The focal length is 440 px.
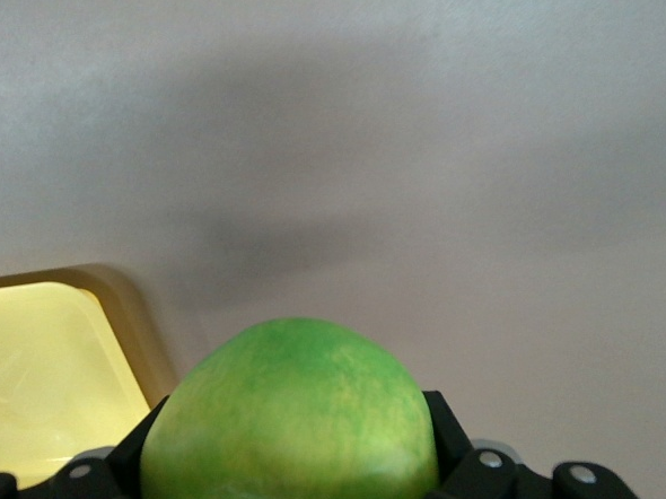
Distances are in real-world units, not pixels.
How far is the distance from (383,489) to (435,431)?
3.4cm

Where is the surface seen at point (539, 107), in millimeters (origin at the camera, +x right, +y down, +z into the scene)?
(131, -90, 274)

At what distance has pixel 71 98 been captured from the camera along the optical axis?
0.954 ft

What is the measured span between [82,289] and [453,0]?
0.323 metres

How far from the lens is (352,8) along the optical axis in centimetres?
25.7

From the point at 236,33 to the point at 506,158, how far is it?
0.628 feet

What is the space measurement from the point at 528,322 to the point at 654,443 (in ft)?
0.604

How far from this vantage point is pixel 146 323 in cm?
37.1

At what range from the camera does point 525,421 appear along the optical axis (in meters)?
0.392

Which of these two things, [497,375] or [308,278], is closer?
[308,278]

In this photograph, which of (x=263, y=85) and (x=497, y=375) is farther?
(x=497, y=375)

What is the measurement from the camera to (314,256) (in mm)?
332

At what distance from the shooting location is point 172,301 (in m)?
0.359

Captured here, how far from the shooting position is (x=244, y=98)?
28.4 centimetres

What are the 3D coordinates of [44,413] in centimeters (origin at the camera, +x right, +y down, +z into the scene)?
(-27.9, 15.9, 41.9)

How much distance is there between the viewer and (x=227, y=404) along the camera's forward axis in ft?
0.346

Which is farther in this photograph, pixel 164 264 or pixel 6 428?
pixel 6 428

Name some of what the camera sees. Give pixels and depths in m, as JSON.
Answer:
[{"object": "tray", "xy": [43, 377], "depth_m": 0.399}, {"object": "apple", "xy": [292, 420], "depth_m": 0.101}]
